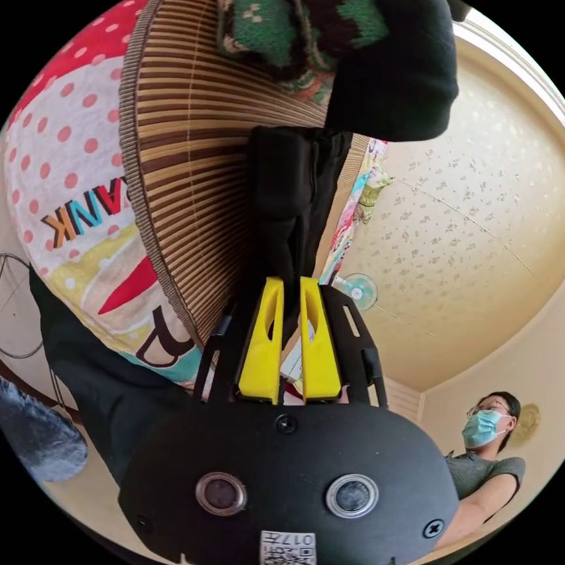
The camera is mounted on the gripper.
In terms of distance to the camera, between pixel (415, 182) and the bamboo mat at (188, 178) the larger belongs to pixel (415, 182).
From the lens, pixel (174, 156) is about 10.5 cm away.
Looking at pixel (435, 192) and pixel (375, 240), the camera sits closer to pixel (435, 192).
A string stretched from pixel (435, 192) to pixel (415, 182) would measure 18.9 cm.
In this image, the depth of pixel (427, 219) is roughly 118.8 cm.
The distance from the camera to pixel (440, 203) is 105.0 cm.
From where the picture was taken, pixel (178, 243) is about 15.4 cm away.
